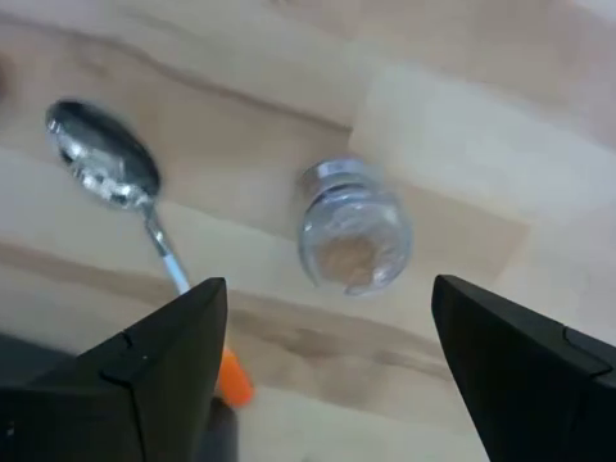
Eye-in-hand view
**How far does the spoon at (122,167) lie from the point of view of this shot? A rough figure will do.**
164 millimeters

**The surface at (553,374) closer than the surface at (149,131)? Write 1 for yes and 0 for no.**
1

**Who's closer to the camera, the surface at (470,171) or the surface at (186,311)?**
The surface at (186,311)

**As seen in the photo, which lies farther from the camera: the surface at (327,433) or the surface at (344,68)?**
The surface at (327,433)

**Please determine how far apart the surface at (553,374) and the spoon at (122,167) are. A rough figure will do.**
157 millimeters

